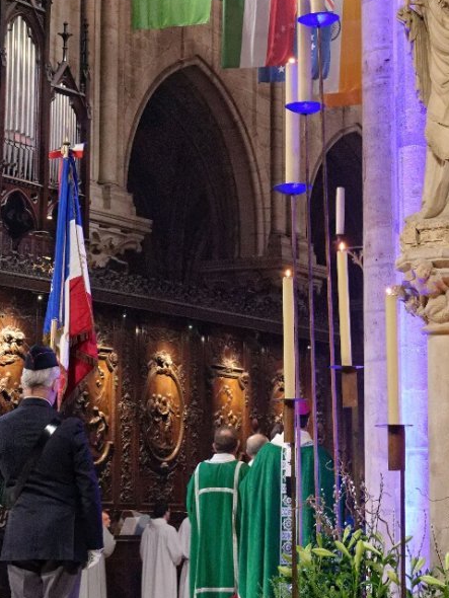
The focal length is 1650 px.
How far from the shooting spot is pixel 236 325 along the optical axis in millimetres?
24218

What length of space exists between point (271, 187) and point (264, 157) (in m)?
0.53

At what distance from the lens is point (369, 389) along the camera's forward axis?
10.5m

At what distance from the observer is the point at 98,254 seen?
73.3 ft

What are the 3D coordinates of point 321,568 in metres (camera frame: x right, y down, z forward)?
(0.45, 1.23, 7.61)

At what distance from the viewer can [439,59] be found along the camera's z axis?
8.42 metres

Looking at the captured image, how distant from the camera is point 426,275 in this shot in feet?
27.6

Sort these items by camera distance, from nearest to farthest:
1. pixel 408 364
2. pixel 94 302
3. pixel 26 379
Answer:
pixel 26 379
pixel 408 364
pixel 94 302

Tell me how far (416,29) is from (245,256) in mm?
17452

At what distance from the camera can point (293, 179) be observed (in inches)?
313

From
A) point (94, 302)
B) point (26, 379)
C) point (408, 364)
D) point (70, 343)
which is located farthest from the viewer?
point (94, 302)

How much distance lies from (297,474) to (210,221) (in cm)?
2103

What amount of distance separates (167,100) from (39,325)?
732 centimetres

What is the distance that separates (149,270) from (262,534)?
1805cm

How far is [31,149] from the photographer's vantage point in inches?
830

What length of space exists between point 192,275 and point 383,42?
1781 centimetres

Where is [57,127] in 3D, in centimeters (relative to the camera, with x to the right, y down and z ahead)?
(-220, -226, 2159)

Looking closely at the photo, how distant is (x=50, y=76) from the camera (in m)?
21.4

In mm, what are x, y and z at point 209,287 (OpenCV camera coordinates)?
(-239, -185, 25943)

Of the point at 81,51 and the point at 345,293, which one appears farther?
the point at 81,51

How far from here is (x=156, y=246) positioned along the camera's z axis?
2885 centimetres

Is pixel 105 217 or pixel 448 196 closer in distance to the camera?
pixel 448 196

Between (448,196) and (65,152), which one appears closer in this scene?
(448,196)
